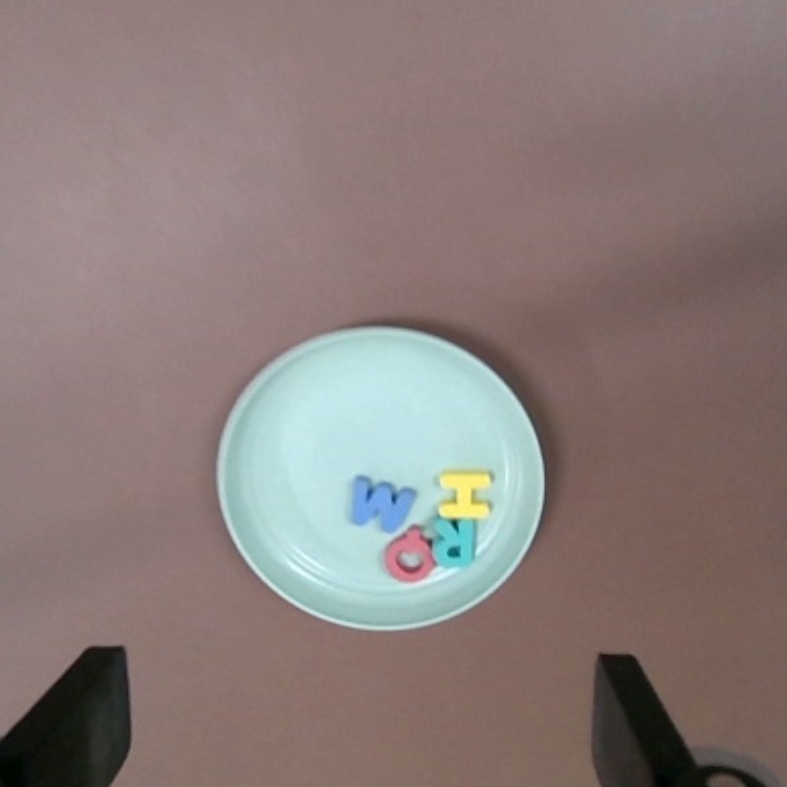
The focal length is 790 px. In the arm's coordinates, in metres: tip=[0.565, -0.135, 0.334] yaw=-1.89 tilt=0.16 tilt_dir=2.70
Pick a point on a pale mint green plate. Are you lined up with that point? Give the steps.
Pale mint green plate: at (396, 406)
Spot straight below the gripper: (407, 364)
Offset right in the image ~ -0.008 m
Offset up in the image ~ -0.028 m
Image right, in the arm's axes = (cos(yaw), sin(yaw)) = (cos(-1.89), sin(-1.89)) = (-0.314, -0.949)
Image up, in the arm's axes = (-sin(yaw), cos(yaw)) = (0.949, -0.314)
Move = offset right * image right + offset up * image up = -0.008 * (-0.314, -0.949) + (-0.028) * (0.949, -0.314) = (-0.024, 0.016) m
New position = tip + move = (0.565, -0.135) + (-0.024, 0.016) = (0.541, -0.119) m
Length of the move = sqrt((-0.024)**2 + 0.016**2) = 0.029 m
Lined up (within 0.02 m)? 0.029 >= 0.02, so no
